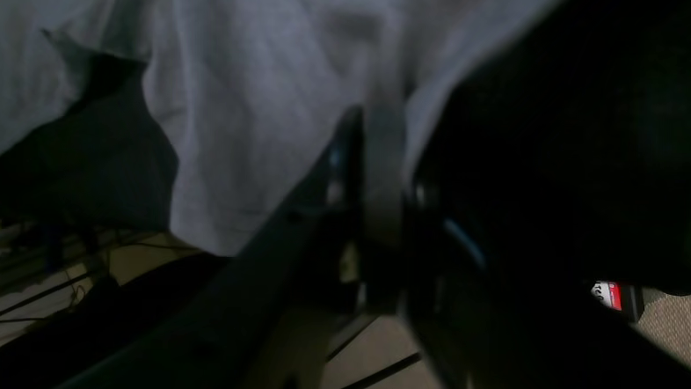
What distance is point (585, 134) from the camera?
0.271ft

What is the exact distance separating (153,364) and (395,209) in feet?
0.163

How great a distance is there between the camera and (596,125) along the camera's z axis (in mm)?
82

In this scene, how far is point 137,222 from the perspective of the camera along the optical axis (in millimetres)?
256

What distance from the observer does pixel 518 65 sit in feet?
0.269

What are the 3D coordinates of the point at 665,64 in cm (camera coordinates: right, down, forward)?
(5.1, -2.1, 7.1)

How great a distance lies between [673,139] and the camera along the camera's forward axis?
0.074 metres

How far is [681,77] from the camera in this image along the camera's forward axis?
70mm

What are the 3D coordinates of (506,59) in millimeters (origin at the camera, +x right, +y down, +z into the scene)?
(29, -24, 82)

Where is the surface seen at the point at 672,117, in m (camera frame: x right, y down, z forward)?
(0.054, -0.013, 0.073)

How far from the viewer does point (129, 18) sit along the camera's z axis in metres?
0.162

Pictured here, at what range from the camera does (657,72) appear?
0.073 metres

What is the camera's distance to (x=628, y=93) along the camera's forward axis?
7.7 cm

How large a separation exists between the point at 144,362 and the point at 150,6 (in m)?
0.130

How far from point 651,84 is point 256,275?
70mm
